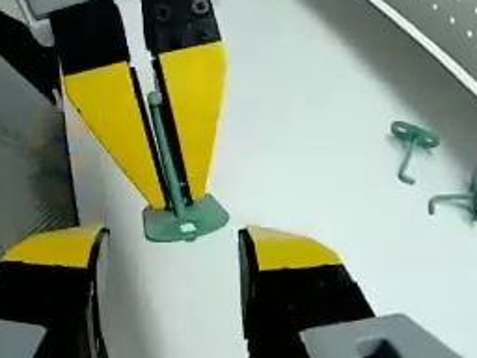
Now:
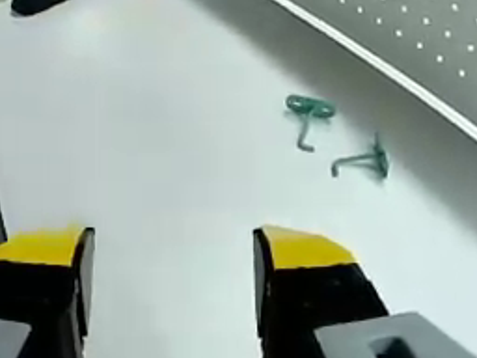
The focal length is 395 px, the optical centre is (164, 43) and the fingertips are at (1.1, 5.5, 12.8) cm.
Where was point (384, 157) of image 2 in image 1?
out of view
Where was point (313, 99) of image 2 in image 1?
[419, 128]
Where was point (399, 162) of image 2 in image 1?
out of view
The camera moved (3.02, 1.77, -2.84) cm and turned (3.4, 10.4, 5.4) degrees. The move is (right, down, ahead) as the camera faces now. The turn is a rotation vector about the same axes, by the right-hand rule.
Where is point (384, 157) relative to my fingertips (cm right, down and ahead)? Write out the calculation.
Match in image 1: out of view, so can't triangulate
Estimated depth ≈ 26.0 cm
Right of the camera ≈ 16.8 cm
Down from the camera ≈ 8.7 cm
Offset = (right, down, depth) − fingertips = (16.8, 8.7, 26.0) − (1.1, 5.5, 12.8) = (15.7, 3.2, 13.2) cm
Between the fingers? no
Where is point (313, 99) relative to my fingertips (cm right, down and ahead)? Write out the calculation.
Match in image 1: (419, 128)
Lens distortion: too large to triangulate
Estimated depth ≈ 31.4 cm
Right of the camera ≈ 12.6 cm
Down from the camera ≈ 4.7 cm
Offset = (right, down, depth) − fingertips = (12.6, 4.7, 31.4) − (1.1, 5.5, 12.8) = (11.5, -0.8, 18.6) cm
Between the fingers? no
